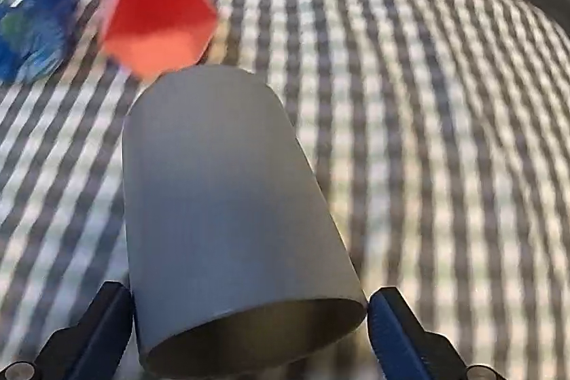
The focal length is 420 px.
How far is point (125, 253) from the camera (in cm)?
18.2
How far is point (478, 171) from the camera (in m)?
0.20
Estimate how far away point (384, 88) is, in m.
0.23
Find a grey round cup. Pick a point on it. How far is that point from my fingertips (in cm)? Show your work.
Where the fingertips would meet: pixel (255, 296), depth ≈ 12.9 cm
Grey round cup: pixel (242, 271), depth ≈ 9.1 cm
Ahead = object depth - fingertip depth = 9.1 - 12.9 = -3.8 cm
Right of the fingertips ≈ -0.3 cm
Down from the fingertips ≈ -1.6 cm
Straight-line distance = √(ahead² + right² + down²) = √((-3.8)² + (-0.3)² + (-1.6)²) = 4.1 cm
